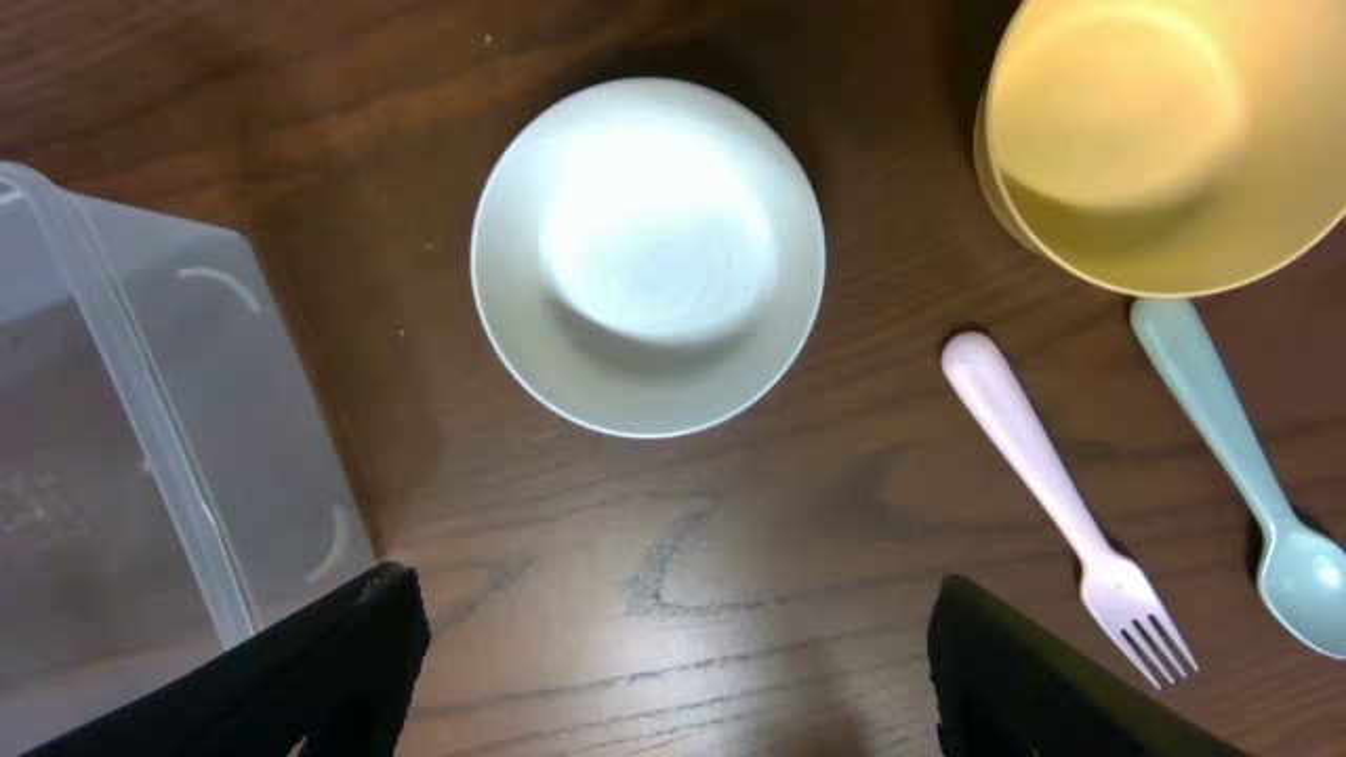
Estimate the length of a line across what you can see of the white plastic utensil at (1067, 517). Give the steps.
Real size ≈ 16.9 cm
Edges: (953, 341), (1173, 680)
Apparent size = √((1173 − 953)² + (680 − 341)²) = 404 px
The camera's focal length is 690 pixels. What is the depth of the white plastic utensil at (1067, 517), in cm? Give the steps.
Depth = focal length × real size ÷ apparent size = 690 × 16.9 ÷ 404 = 28.9 cm
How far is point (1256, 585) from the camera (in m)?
0.269
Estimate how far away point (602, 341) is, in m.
0.279
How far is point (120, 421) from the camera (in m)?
0.303
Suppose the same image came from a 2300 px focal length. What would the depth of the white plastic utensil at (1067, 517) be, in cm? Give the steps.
Depth = focal length × real size ÷ apparent size = 2300 × 16.9 ÷ 404 = 96.2 cm
